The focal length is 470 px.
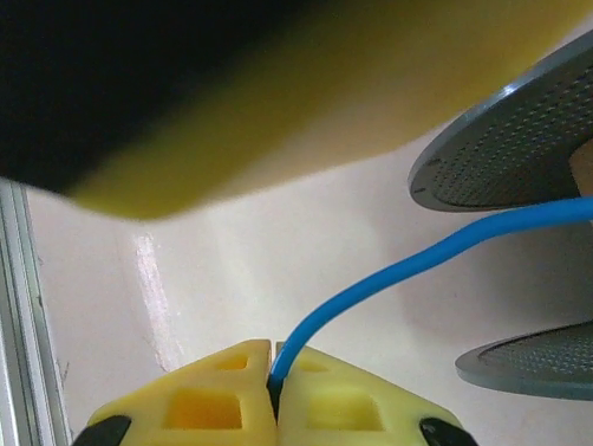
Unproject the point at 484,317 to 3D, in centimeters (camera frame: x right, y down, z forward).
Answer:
(9.5, 4.8, 24.3)

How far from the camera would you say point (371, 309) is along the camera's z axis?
252 millimetres

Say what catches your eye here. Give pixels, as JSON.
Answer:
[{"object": "blue cable", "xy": [425, 258]}, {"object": "spool", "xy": [542, 139]}]

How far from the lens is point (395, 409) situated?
6.8 cm

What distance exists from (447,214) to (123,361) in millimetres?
201

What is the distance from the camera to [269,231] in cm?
26.9

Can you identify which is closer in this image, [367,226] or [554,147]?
[554,147]

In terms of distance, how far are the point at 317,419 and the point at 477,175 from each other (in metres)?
0.115

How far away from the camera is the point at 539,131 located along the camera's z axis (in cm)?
13.1

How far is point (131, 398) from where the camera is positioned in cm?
6.9

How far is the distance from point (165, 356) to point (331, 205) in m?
0.128

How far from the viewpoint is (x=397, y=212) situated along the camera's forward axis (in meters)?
0.260

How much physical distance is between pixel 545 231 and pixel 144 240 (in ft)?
0.733

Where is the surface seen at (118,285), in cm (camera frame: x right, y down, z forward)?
(-10.8, 3.8, 27.7)

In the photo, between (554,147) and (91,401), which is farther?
(91,401)

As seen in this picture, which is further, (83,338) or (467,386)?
(83,338)

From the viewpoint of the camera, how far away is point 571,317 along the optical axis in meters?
0.237

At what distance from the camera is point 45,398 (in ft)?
0.880
